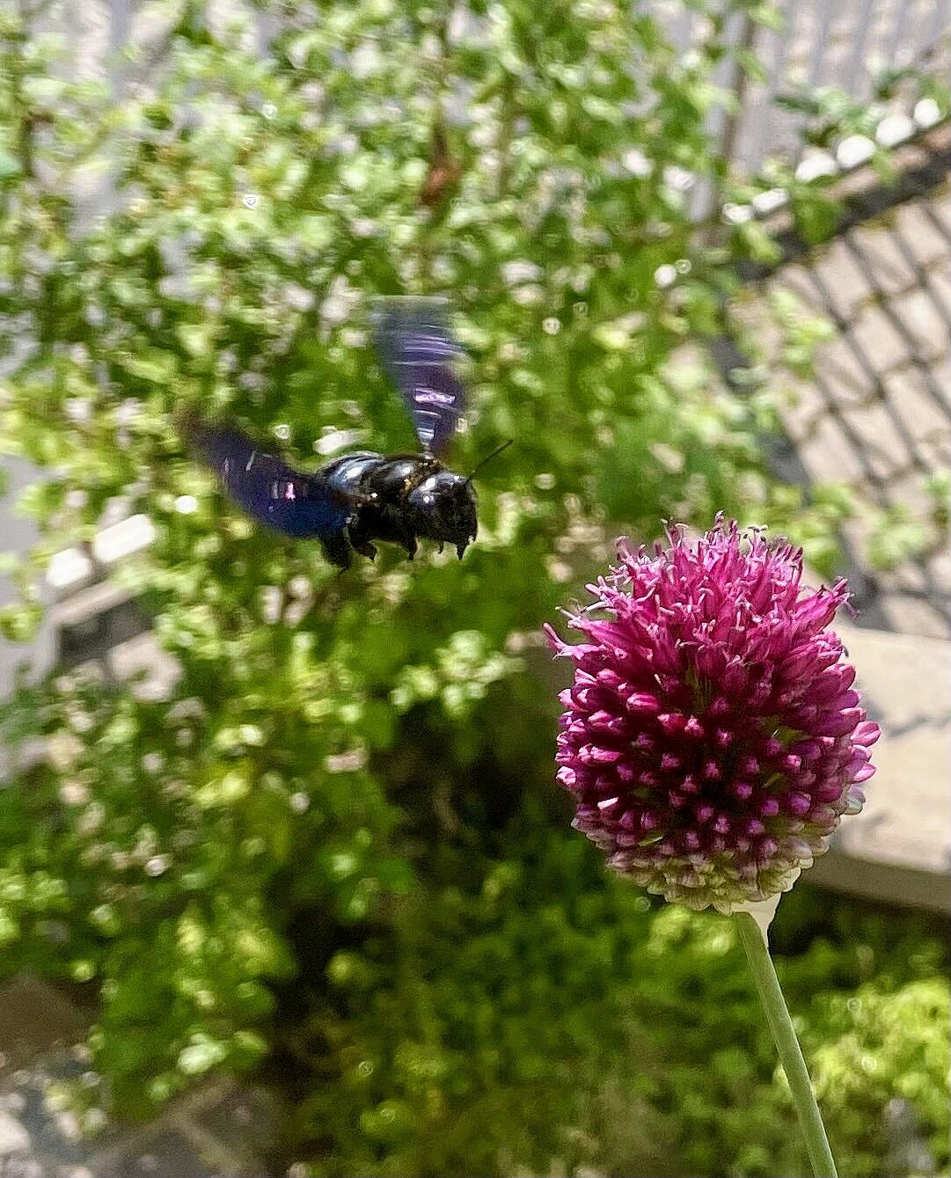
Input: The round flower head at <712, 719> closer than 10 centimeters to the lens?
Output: nope
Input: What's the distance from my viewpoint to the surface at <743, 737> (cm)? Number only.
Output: 20.5
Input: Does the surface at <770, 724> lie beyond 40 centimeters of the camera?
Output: nope
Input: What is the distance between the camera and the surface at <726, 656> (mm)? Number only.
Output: 201
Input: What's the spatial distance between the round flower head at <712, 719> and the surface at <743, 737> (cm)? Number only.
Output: 0.4
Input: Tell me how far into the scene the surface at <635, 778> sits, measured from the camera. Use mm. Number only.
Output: 209
